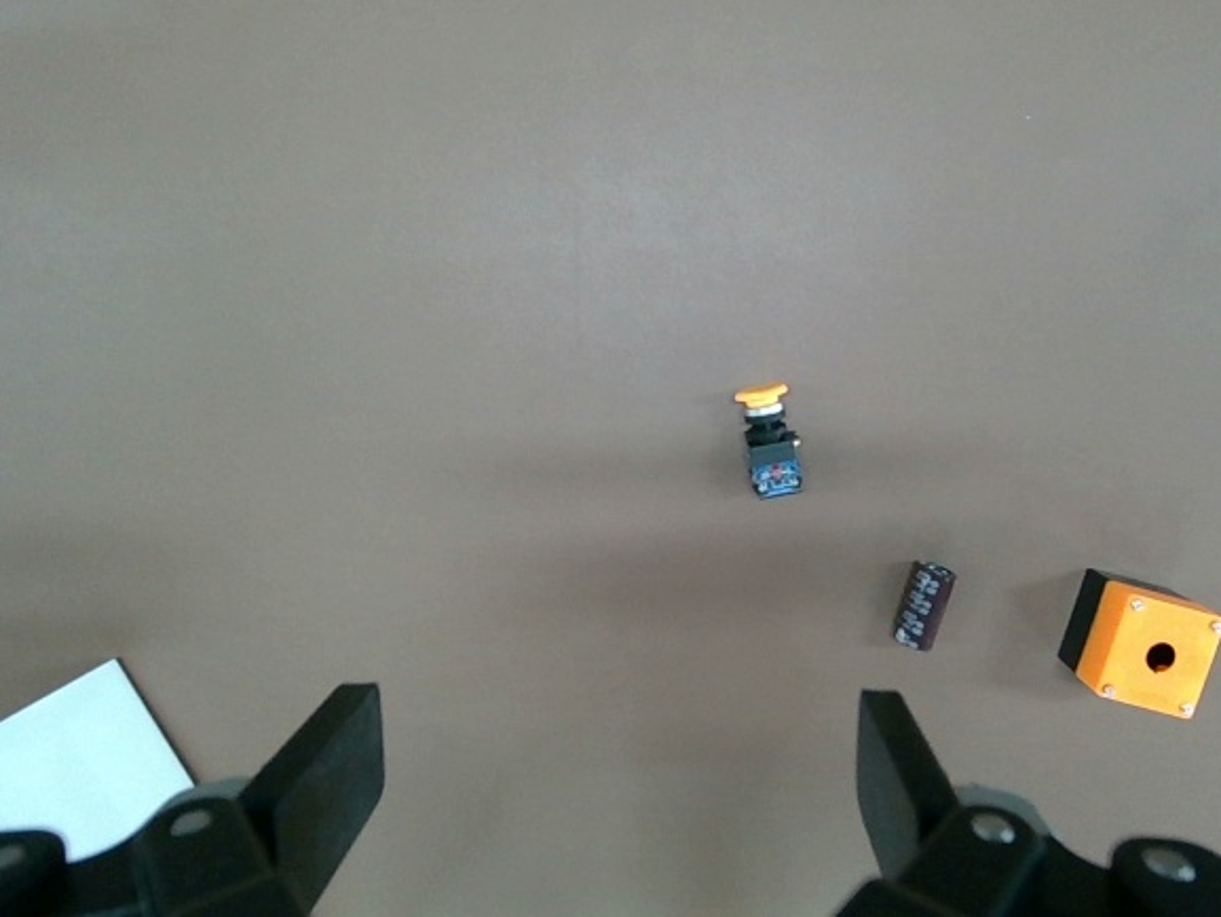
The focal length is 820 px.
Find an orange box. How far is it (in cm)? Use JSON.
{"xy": [1143, 645], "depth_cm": 56.9}
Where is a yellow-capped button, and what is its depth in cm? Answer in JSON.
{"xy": [765, 444], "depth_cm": 59.2}
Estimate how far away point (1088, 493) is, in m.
0.621
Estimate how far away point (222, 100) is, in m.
0.592
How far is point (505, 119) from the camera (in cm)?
59.1
